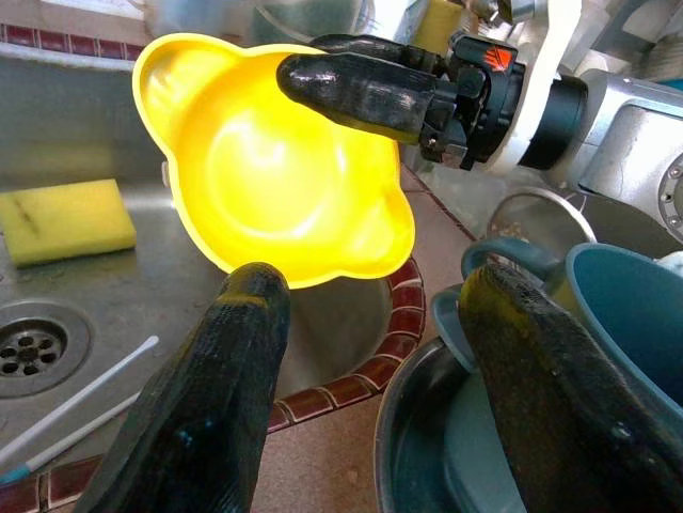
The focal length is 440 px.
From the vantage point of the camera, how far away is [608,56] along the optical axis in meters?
0.664

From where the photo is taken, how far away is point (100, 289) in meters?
0.367

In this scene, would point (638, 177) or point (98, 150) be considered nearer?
point (638, 177)

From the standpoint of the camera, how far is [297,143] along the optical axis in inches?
8.86

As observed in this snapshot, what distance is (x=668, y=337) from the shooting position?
155 mm

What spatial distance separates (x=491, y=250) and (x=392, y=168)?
80mm

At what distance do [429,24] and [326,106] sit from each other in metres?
0.414

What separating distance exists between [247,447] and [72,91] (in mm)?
367

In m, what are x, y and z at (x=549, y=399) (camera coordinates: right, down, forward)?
(0.032, 0.022, 0.065)

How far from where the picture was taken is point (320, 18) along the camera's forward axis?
36.8cm

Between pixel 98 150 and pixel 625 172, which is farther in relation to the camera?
pixel 98 150

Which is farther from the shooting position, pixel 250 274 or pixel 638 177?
pixel 638 177

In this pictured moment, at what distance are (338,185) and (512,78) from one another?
0.099 metres

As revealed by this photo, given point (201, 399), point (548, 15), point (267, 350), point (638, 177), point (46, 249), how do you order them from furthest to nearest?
point (46, 249) > point (638, 177) > point (548, 15) > point (267, 350) > point (201, 399)

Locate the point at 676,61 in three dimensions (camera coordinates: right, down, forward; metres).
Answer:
(0.468, -0.272, 0.590)

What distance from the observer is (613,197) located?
20.8 cm

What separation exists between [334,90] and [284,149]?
0.053m

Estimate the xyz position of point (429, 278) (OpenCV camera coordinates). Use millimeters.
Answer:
(55, 13, 264)

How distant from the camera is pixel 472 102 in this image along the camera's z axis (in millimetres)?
195

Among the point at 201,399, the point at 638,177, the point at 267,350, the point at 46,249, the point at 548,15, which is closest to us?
the point at 201,399

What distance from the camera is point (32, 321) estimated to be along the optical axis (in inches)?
13.09

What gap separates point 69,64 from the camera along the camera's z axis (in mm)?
321

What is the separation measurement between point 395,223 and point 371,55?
0.090 m
